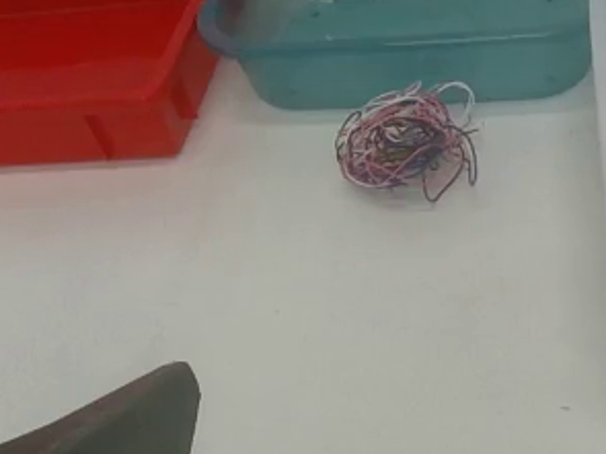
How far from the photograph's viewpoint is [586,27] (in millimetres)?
608

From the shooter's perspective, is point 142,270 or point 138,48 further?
point 138,48

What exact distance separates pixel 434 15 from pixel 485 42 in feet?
0.635

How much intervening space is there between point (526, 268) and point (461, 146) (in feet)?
0.414

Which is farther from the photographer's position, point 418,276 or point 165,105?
point 165,105

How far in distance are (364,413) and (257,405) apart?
0.239ft

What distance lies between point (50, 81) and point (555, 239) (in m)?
0.541

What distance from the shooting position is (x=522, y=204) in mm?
604

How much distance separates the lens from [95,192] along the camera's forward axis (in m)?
0.729

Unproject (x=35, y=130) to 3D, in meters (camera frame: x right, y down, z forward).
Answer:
(-0.219, -0.081, 0.725)

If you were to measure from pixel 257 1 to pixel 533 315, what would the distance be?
454mm

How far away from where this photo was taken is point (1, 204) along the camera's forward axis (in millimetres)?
747

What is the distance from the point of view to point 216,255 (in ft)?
2.107

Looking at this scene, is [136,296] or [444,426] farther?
[136,296]

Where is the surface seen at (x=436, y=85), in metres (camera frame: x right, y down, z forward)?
(0.114, -0.120, 0.675)

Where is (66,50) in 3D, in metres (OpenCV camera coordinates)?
(-0.239, -0.183, 0.897)

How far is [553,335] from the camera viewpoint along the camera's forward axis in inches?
20.36

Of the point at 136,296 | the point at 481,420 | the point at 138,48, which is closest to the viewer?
the point at 481,420

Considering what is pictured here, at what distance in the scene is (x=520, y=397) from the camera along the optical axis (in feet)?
1.613

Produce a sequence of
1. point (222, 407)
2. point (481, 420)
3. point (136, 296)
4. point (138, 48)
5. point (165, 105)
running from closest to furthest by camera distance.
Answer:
point (481, 420), point (222, 407), point (136, 296), point (165, 105), point (138, 48)

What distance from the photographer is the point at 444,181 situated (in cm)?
63.8

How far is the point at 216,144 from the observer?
739 millimetres

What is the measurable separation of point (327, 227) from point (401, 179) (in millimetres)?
70
